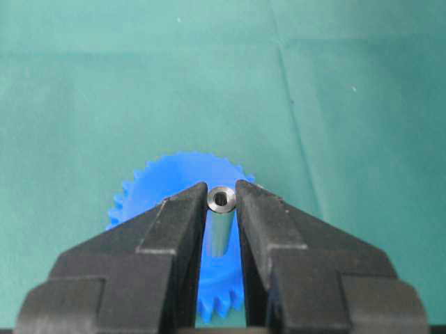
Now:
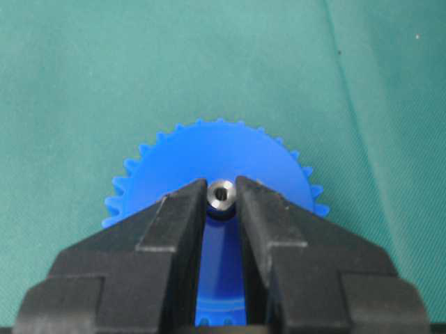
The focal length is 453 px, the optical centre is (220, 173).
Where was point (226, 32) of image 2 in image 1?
[204, 86]
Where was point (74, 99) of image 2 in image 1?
[83, 138]
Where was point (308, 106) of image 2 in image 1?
[266, 143]
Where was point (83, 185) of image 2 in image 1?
[89, 204]
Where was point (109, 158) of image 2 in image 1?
[110, 184]
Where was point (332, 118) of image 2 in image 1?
[285, 153]
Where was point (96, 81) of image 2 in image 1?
[100, 124]
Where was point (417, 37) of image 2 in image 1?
[354, 89]
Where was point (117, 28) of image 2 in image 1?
[117, 82]
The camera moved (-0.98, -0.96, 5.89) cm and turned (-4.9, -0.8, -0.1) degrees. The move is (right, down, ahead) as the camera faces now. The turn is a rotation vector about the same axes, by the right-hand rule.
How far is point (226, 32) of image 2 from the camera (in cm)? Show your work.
Same point in image 1: (204, 86)
Lens distortion: small
Without the rotation = (204, 86) rotated by (4.9, 0.8, 0.1) degrees = (210, 45)
Parallax in x = 210 - 226 = -16 px
Pixels from centre = 210 - 220 = -10 px
Depth = (focal length * move right - pixels from centre * move ahead) / parallax = (453 * (-0.98) - (-10) * 5.89) / (-16) = (-443.94 - (-58.9)) / (-16) = -385.04 / (-16) = 24.1 cm
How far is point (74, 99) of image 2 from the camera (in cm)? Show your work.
Same point in image 1: (83, 138)
Lens distortion: small
Without the rotation = (83, 138) rotated by (4.9, 0.8, 0.1) degrees = (89, 99)
Parallax in x = 89 - 74 = 15 px
Pixels from centre = 89 - 220 = -131 px
Depth = (focal length * move right - pixels from centre * move ahead) / parallax = (453 * (-0.98) - (-131) * 5.89) / 15 = (-443.94 - (-771.59)) / 15 = 327.65 / 15 = 21.8 cm
